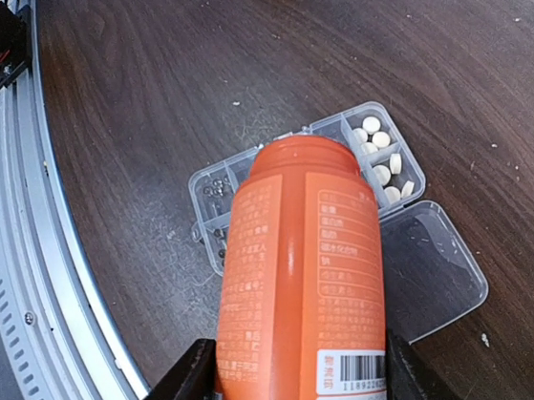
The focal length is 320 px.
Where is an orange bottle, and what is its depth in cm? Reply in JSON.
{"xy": [302, 326], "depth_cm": 7.0}
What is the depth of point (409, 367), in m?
0.070
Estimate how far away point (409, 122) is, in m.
0.202
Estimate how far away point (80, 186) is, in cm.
21.8
